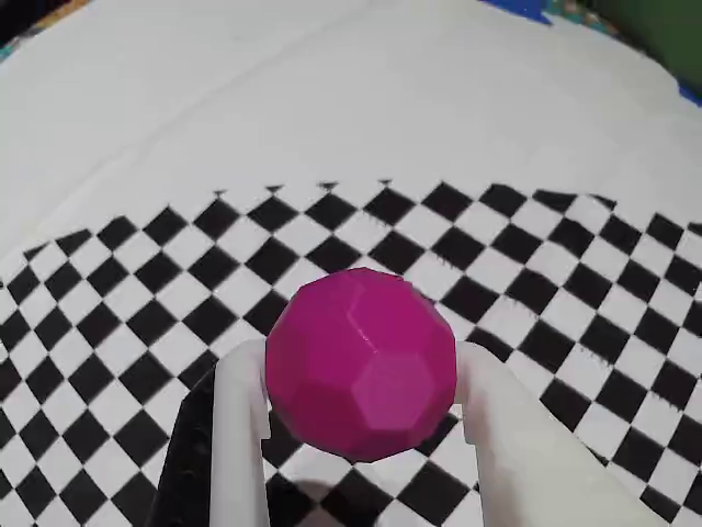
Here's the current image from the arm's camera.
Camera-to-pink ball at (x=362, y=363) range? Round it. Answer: Approximately 0.10 meters.
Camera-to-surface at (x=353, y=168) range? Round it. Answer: Approximately 0.31 meters.
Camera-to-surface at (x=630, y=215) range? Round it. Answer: Approximately 0.29 meters.
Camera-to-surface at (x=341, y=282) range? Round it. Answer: Approximately 0.11 meters.
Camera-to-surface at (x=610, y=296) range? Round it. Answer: Approximately 0.26 meters.
